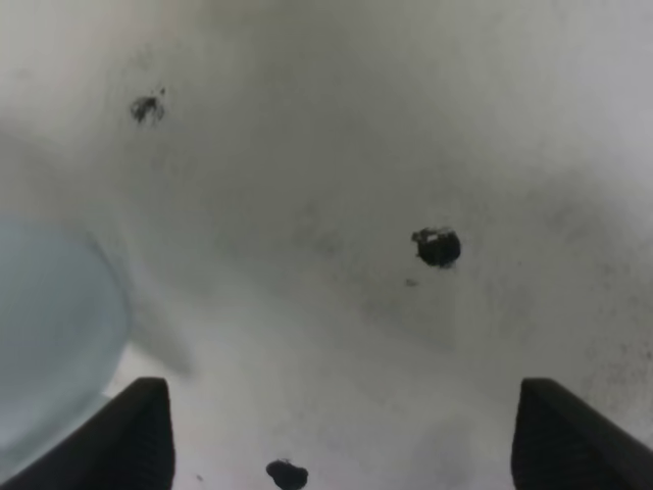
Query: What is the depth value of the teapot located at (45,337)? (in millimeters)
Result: 182 mm
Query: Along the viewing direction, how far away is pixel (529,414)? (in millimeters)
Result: 108 mm
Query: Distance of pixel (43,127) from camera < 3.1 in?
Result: no
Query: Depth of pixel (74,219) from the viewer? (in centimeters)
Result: 18.2 cm
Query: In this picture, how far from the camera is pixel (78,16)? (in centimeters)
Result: 16.5 cm
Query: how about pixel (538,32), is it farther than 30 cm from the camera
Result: no
